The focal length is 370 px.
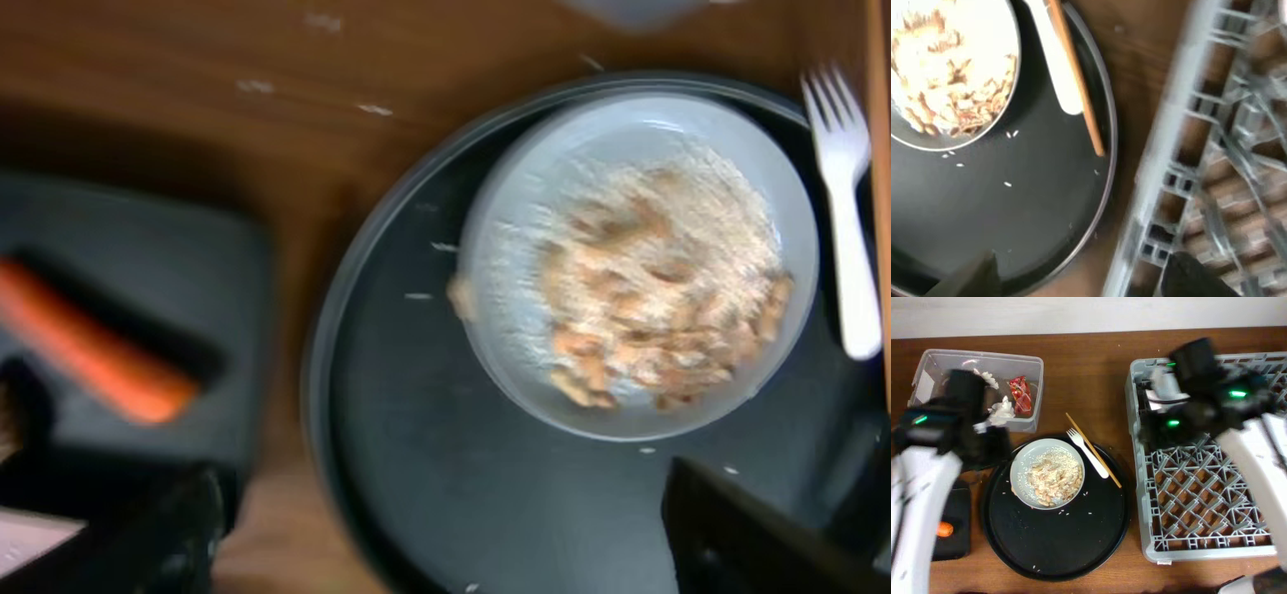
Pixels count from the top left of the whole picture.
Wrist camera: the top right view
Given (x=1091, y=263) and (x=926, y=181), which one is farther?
(x=926, y=181)

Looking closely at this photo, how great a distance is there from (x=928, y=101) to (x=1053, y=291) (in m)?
0.228

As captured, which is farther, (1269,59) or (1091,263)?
(1091,263)

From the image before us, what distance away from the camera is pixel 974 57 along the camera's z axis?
0.335 meters

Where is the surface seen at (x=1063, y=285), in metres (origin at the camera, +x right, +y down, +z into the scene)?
(-0.026, 0.138, 0.378)

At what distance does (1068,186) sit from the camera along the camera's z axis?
353 mm

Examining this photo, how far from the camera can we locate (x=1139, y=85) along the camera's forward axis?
0.325 m

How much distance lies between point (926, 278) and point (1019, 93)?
0.232m

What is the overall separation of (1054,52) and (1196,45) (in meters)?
0.140

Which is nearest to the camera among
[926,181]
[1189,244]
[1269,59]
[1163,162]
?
[1163,162]

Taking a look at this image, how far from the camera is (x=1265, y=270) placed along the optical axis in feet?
1.063

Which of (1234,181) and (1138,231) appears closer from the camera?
(1138,231)

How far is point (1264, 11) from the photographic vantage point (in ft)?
0.918

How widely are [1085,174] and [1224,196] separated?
0.122 metres

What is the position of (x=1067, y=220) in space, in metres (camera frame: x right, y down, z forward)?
(-0.021, 0.069, 0.360)

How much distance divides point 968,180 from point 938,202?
45 millimetres

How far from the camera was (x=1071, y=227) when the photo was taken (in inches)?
14.17

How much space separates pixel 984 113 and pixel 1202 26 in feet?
0.707

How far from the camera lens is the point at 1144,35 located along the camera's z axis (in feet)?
1.038

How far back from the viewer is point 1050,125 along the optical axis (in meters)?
0.346

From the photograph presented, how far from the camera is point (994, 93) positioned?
341mm

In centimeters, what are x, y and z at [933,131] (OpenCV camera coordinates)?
(-15.7, -1.7, 37.0)

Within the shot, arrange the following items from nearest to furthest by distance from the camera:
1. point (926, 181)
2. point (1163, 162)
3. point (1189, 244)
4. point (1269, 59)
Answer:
point (1163, 162) → point (1269, 59) → point (1189, 244) → point (926, 181)
